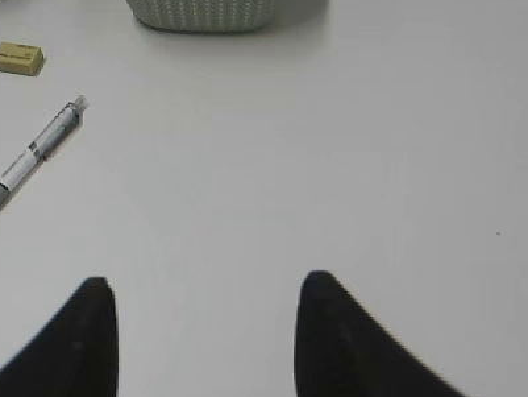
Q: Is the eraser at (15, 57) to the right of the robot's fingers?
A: no
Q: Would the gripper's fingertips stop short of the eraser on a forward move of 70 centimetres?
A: no
